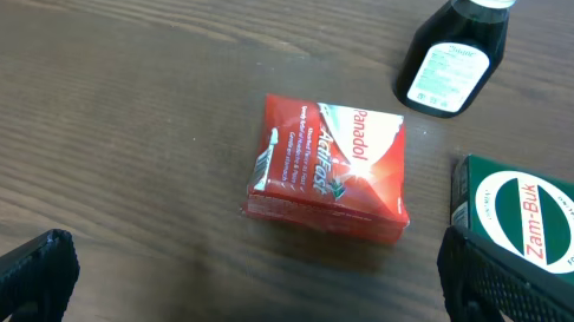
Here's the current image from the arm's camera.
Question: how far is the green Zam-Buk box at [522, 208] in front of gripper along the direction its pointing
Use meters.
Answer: 0.087

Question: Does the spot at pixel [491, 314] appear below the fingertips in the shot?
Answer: yes

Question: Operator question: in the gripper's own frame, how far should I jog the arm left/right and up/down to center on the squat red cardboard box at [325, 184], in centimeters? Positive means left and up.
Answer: (-4.1, -5.0)

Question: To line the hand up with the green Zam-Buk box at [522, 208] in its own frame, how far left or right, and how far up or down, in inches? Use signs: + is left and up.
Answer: (-5.7, -2.4)

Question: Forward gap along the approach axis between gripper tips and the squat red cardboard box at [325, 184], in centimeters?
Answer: 9.3

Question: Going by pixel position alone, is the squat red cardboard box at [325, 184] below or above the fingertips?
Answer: above

